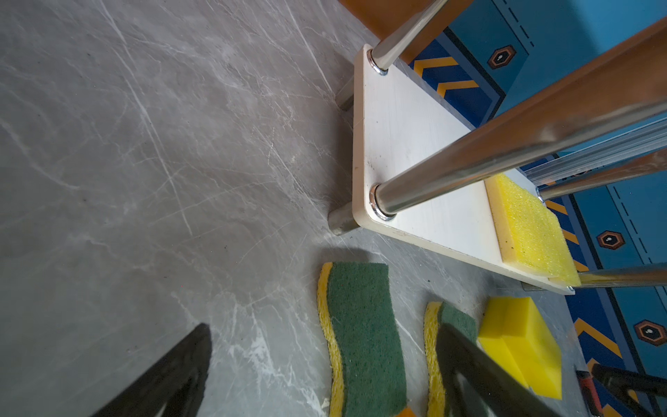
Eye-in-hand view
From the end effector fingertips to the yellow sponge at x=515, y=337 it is 32cm.
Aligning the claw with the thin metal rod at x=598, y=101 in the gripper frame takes 11cm right and 8cm up.
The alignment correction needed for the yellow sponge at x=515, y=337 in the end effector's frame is 24cm right and 18cm down.
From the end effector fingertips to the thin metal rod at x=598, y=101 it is 14cm.
